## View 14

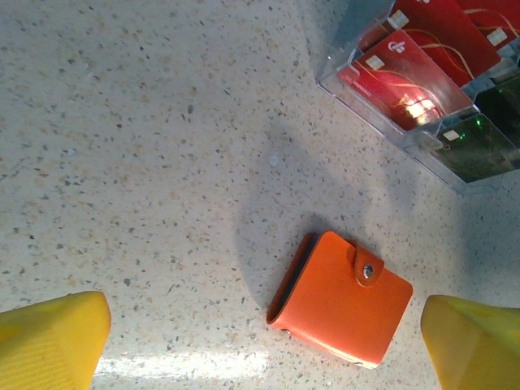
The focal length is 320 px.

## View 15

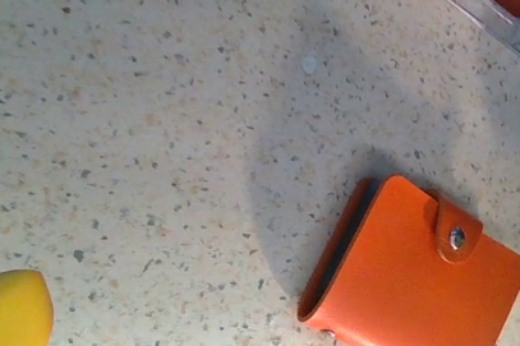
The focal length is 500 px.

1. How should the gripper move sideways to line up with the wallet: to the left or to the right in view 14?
right
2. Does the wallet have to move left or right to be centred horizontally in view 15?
left
